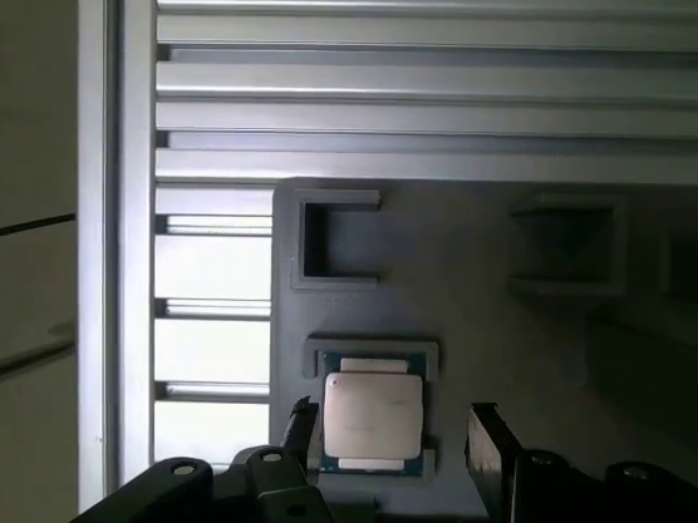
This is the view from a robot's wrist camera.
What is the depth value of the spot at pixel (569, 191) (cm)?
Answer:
About 22.4 cm
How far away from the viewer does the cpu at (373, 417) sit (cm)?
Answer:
About 21.1 cm
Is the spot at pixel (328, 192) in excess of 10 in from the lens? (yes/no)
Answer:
No
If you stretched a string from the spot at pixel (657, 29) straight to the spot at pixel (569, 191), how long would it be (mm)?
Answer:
About 85 mm
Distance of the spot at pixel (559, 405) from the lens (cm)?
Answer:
About 22.4 cm
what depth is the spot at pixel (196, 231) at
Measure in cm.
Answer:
About 23.5 cm
